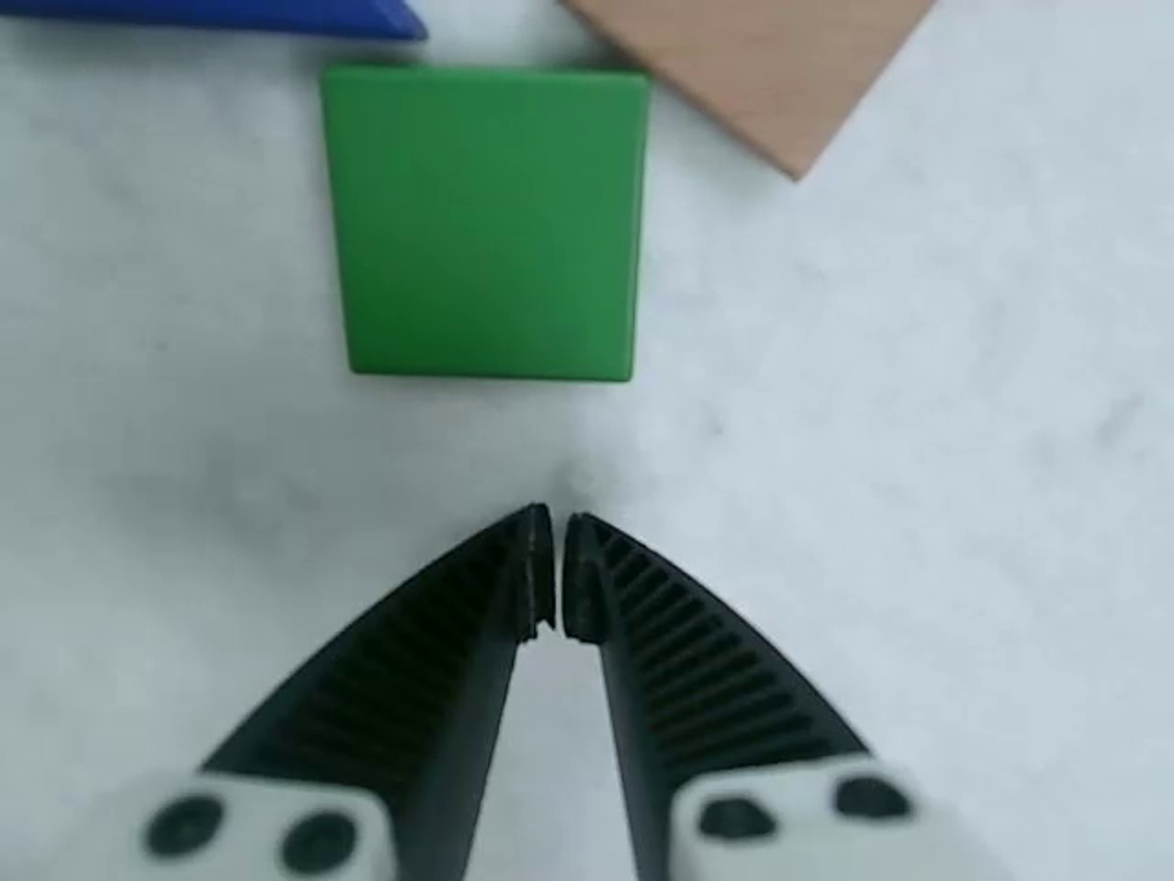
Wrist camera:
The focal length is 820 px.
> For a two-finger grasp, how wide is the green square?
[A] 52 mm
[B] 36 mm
B
